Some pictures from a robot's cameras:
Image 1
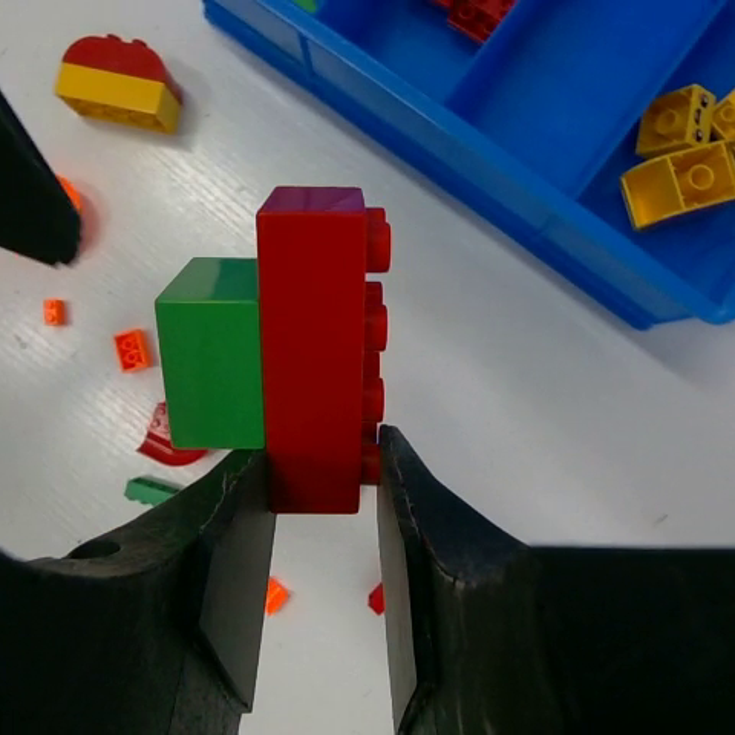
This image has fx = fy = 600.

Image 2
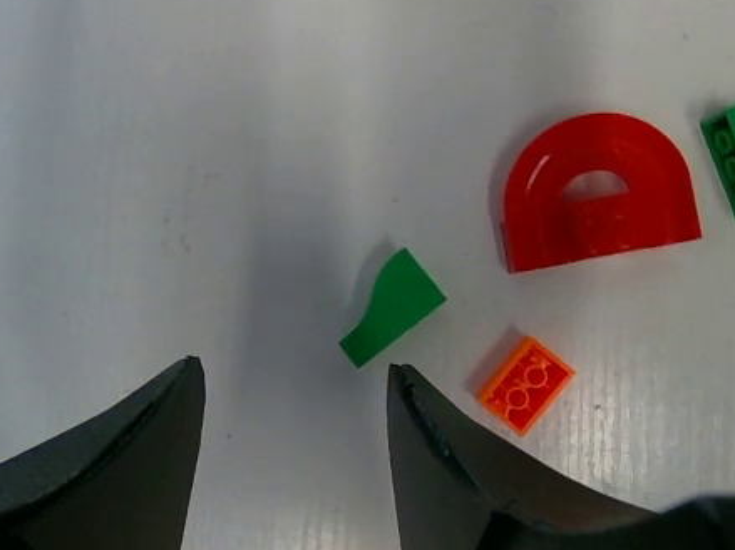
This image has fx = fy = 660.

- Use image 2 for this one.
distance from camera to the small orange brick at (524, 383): 18.6 centimetres
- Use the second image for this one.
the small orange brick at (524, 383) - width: 1.8 centimetres
